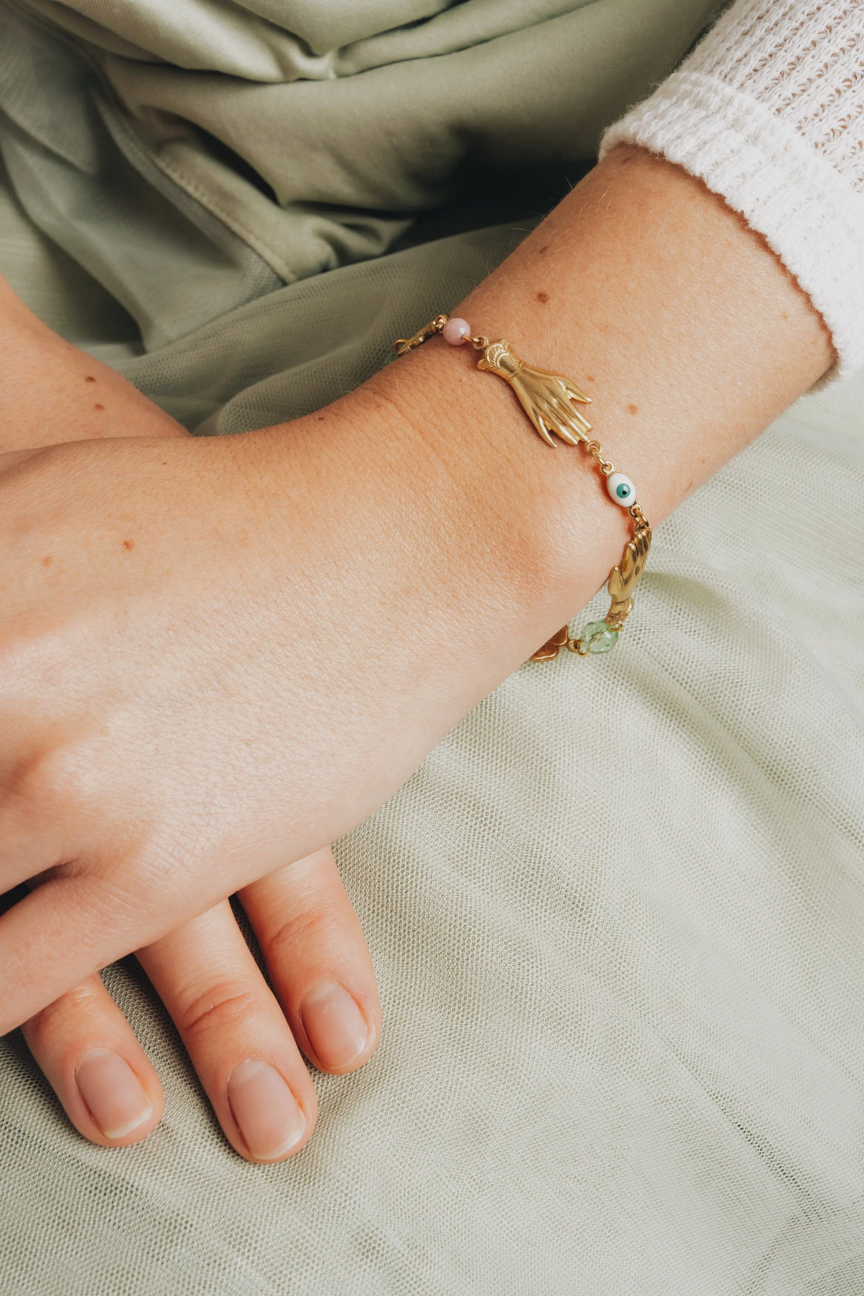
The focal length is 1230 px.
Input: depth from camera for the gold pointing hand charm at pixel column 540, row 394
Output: approximately 19.7 centimeters
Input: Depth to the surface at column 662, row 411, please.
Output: approximately 20.2 centimeters
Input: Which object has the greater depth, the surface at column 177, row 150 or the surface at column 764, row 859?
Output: the surface at column 177, row 150
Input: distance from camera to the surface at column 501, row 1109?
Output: approximately 19.2 centimeters
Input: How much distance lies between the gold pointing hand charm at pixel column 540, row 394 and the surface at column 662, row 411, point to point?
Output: approximately 2.1 centimeters
